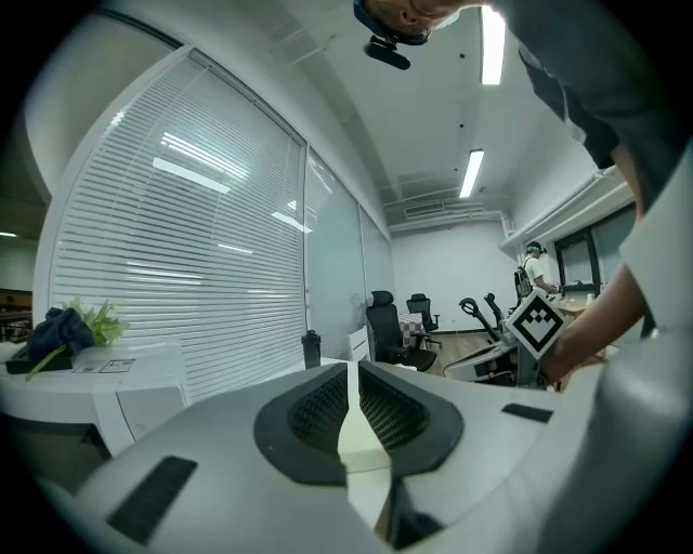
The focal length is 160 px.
nearer to lens (point (430, 391) / point (218, 249)): point (430, 391)
depth to point (344, 324): 1.38m
point (487, 232) depth: 3.17m
proximity winner point (409, 247) vs point (326, 201): point (326, 201)
point (430, 391) / point (487, 232) distance: 4.71m
point (445, 185) observed depth: 2.94m
